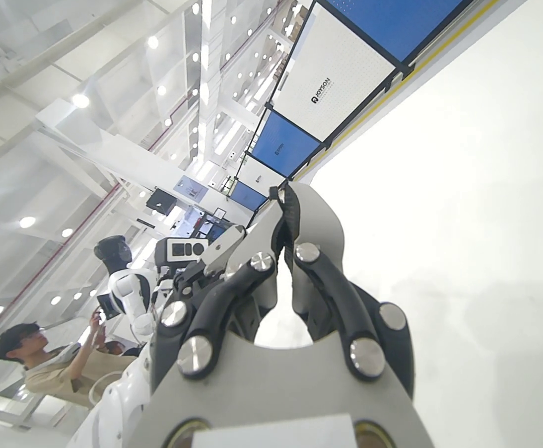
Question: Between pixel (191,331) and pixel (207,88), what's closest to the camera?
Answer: Pixel (191,331)

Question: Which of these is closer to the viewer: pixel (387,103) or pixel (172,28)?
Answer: Pixel (387,103)

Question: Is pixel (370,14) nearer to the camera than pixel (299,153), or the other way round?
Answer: Pixel (370,14)

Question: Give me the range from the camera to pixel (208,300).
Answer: 0.08 m

